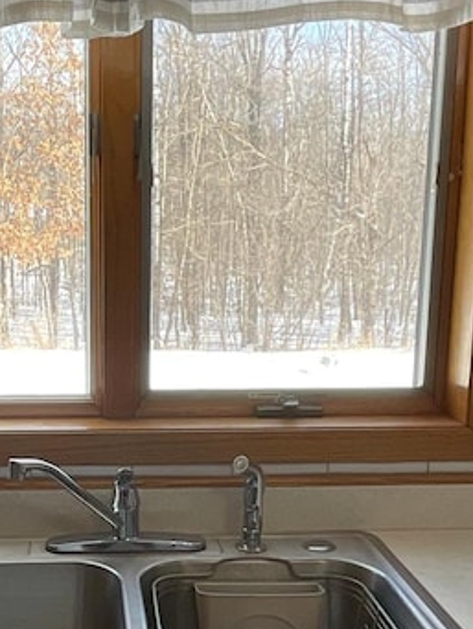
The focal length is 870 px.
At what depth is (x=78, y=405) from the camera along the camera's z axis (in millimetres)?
1593

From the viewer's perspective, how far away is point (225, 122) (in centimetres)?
157

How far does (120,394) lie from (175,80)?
0.56 metres

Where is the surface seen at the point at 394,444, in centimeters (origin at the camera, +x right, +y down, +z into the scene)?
(27, 24, 160)

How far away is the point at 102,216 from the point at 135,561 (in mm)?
599

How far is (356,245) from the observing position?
1655 millimetres

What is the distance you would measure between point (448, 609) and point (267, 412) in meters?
0.48

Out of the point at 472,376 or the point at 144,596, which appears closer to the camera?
the point at 144,596

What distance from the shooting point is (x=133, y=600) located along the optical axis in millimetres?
1291

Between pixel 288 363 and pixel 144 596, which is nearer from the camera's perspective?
pixel 144 596

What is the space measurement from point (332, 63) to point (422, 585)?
2.91ft

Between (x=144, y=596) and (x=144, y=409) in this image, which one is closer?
(x=144, y=596)

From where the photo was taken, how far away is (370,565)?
56.8 inches

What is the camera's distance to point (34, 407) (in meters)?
1.57

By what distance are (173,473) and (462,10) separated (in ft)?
2.83

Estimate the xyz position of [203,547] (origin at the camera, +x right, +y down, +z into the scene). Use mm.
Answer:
(-58, 402, 1477)

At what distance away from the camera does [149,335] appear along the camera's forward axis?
1.60m

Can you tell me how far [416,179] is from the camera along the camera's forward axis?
1.67m

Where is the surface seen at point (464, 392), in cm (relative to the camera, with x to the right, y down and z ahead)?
(40, 15, 163)

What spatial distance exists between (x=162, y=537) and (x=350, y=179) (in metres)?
0.72

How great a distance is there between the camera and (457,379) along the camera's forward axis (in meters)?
1.66
